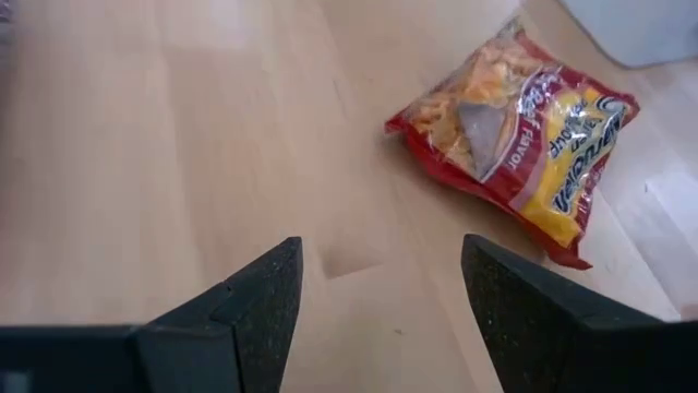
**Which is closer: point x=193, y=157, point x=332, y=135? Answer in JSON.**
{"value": "point x=193, y=157"}

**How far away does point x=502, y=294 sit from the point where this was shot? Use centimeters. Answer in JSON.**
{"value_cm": 8.3}

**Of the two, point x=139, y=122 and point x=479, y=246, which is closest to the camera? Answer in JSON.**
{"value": "point x=479, y=246"}

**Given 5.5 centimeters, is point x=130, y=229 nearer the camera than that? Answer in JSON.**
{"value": false}

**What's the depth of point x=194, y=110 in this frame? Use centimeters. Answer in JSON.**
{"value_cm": 16.5}

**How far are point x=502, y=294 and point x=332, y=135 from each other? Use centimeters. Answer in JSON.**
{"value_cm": 11.9}

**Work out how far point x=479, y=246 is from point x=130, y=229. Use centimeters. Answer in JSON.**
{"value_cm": 12.0}

